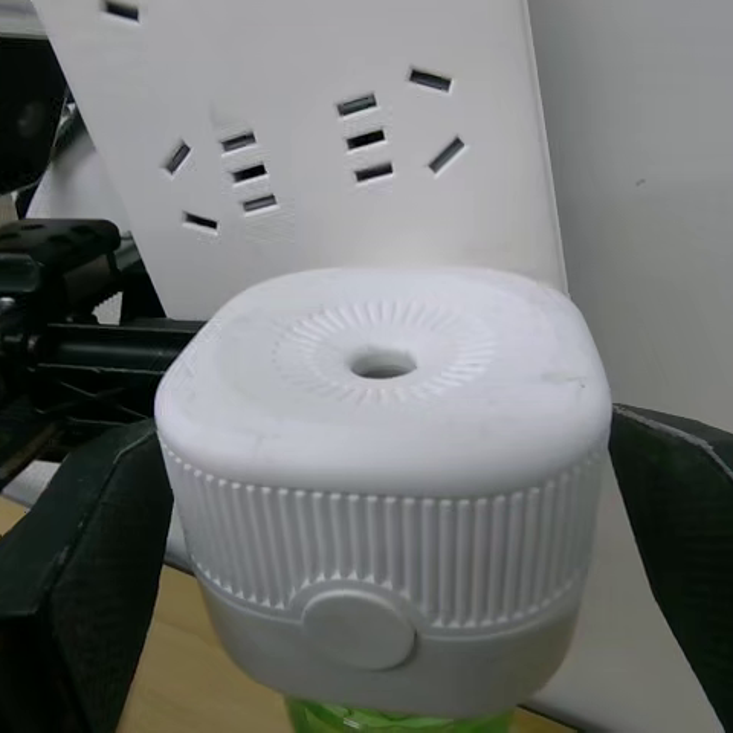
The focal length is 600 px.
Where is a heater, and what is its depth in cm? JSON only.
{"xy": [382, 460], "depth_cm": 6.5}
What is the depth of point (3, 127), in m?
0.130
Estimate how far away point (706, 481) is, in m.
0.073
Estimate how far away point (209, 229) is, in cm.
12.2
